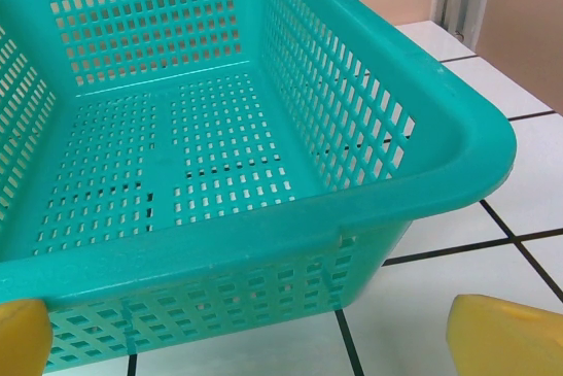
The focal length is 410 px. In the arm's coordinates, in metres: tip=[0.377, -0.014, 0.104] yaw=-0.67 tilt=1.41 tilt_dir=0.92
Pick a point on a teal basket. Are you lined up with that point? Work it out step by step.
Teal basket: at (181, 149)
Where the gripper would land if it went straight down: below the picture
Offset right in the picture ≈ -0.059 m
Offset up in the picture ≈ 0.205 m
Picture right, in the arm's axes = (cos(yaw), sin(yaw)) = (cos(-0.67), sin(-0.67)) = (0.784, -0.621)
Picture up, in the arm's axes = (-sin(yaw), cos(yaw)) = (0.621, 0.784)
Move = offset right × picture right + offset up × picture up = -0.059 × (0.784, -0.621) + 0.205 × (0.621, 0.784) = (0.081, 0.197) m
New position = tip + move = (0.377, -0.014) + (0.081, 0.197) = (0.458, 0.183) m
Length of the move = √(0.081² + 0.197²) = 0.213 m
Lined up (within 0.02 m)? 0.213 ≥ 0.02, so no
